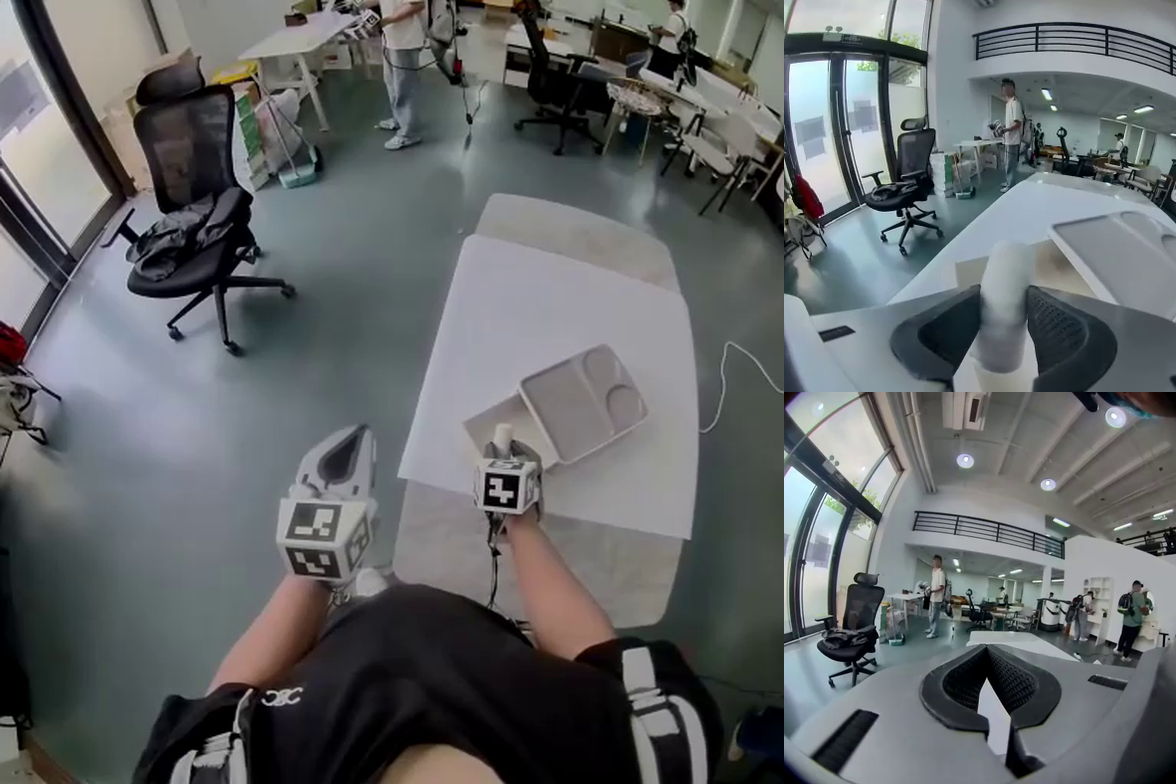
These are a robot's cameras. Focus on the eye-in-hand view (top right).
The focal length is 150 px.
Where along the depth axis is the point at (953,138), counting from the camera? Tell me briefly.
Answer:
Approximately 3.5 metres.
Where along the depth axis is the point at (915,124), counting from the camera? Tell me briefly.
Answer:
Approximately 1.5 metres.
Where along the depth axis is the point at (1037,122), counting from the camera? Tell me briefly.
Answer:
Approximately 6.1 metres.
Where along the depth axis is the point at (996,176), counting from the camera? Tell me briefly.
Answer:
Approximately 3.3 metres.
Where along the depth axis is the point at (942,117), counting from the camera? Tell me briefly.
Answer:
Approximately 3.1 metres.
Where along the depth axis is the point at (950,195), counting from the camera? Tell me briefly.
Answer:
Approximately 2.4 metres.
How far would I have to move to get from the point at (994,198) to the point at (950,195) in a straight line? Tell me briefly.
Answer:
~0.7 metres
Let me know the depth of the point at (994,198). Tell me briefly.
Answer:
I'd say 2.3 metres.
